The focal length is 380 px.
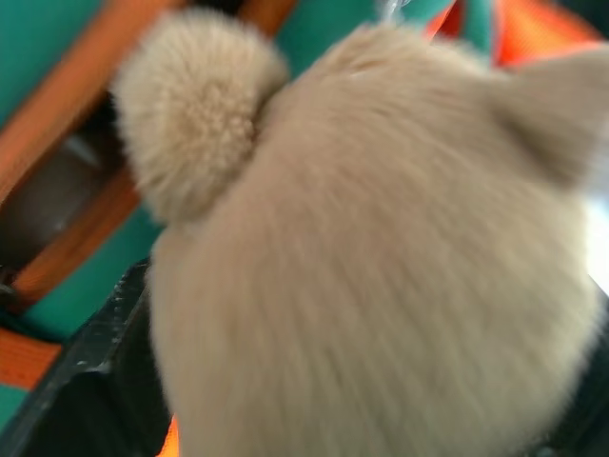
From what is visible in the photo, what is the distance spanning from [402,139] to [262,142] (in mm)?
23

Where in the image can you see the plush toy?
[381, 268]

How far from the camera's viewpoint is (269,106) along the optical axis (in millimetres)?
68

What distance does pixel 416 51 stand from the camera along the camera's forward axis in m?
0.062

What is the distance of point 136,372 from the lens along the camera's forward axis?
65mm

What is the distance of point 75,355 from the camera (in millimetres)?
62

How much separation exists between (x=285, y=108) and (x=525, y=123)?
1.47 inches

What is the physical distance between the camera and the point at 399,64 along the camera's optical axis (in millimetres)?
61

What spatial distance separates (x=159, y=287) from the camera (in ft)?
0.221

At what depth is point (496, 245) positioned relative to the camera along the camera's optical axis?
53mm

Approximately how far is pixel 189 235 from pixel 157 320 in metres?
0.017

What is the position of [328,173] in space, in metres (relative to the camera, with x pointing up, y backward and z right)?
(0.008, -0.055, 0.004)

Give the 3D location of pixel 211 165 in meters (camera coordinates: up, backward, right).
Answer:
(0.011, -0.060, -0.015)

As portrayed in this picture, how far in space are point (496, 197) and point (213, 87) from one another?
4.8cm

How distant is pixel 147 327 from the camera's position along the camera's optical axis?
0.067 m
